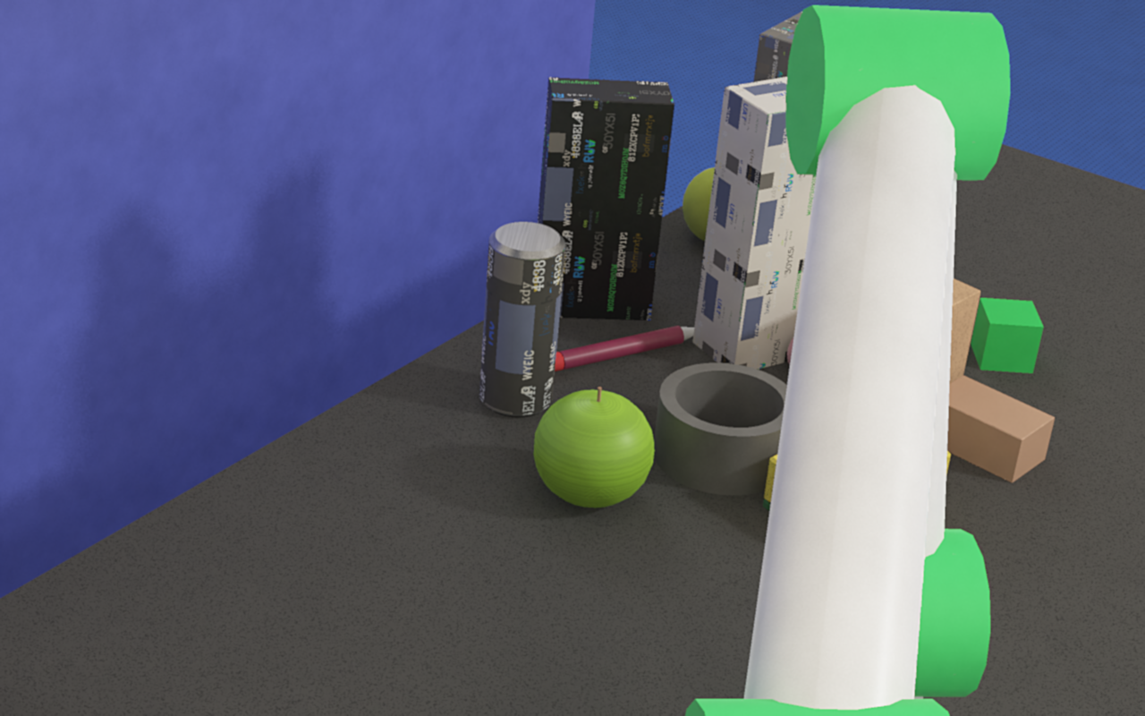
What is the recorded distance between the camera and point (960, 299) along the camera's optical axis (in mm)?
1397

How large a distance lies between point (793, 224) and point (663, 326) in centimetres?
15.5

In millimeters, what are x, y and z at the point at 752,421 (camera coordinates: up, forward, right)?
(-46, 1375, 129)

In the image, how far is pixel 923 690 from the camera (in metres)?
0.92

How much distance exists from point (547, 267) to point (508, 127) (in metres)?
0.78

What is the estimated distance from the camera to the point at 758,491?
1317 mm

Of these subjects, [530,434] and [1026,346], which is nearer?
[530,434]

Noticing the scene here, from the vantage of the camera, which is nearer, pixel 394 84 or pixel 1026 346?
pixel 1026 346

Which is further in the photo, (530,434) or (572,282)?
(572,282)

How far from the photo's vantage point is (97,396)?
1.69m

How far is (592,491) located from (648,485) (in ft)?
0.24

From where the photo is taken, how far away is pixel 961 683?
915 millimetres

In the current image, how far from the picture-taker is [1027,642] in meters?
1.20

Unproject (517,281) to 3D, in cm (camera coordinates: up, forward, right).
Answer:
(5.3, 131.8, -3.8)

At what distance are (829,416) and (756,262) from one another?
649 mm

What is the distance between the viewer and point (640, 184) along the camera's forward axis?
4.778 feet

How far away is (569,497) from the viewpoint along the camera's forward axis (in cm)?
126.2
